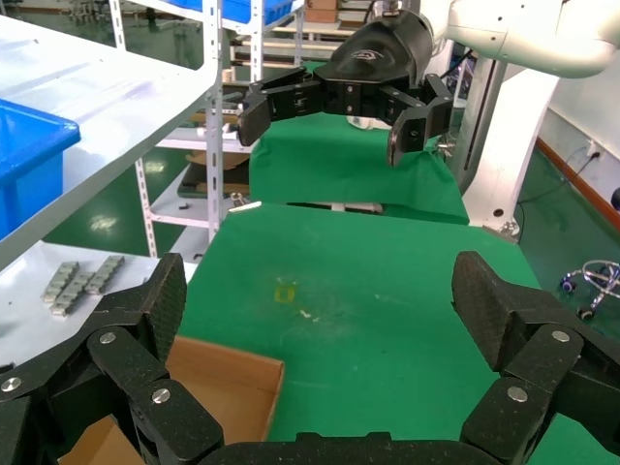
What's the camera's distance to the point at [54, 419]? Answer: I'd estimate 0.092 m.
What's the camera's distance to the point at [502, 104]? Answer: I'd estimate 1.737 m.
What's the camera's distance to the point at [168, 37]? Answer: I'd estimate 4.668 m.
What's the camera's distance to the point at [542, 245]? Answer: I'd estimate 2.516 m.
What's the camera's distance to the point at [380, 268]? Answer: I'd estimate 0.773 m.
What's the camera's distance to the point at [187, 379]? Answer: I'd estimate 0.534 m.
